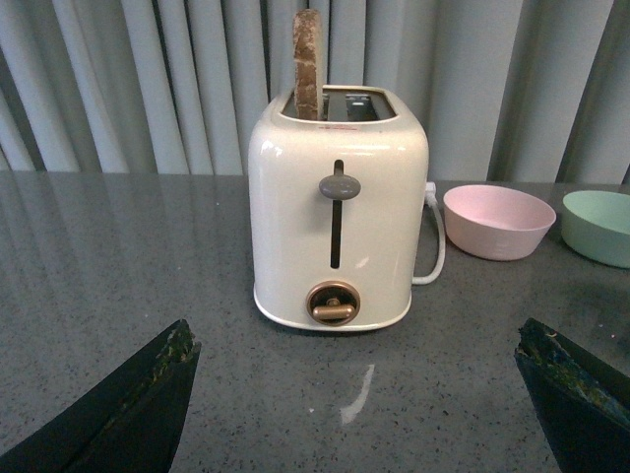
- depth of the surface at 302,40
(in cm) Leave out the unit.
= 28.6
- For this photo, is the surface at 215,386 or the surface at 110,40 closer to the camera?
= surface at 215,386
- Quick one: depth of the surface at 394,29 (cm)? Leave out the unit.
= 50.6
- distance from the surface at 123,89 to the surface at 493,294 (cm)? Leave out the unit.
= 56.7
- Where along the depth axis is the surface at 123,89, counting from the camera (cm)? Leave out the unit.
= 57.5
- What distance is there between the surface at 151,195 and the surface at 215,386 (cm)? Leave out the unit.
= 36.2
- distance camera the surface at 151,195
(in cm) Leave out the unit.
= 54.8
- Is the surface at 493,294 at less than 17 centimetres from the camera? (Y/N)
= N
